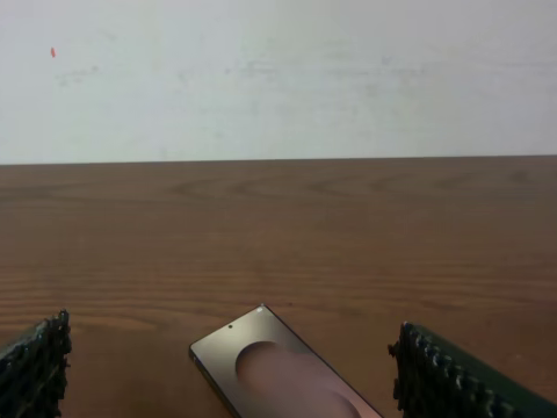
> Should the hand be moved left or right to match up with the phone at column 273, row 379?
Going by the photo, right.
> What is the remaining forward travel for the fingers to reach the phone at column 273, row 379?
Looks like 11.7cm.
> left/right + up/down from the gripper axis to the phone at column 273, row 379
Move 2.4cm to the right and 15.5cm down.
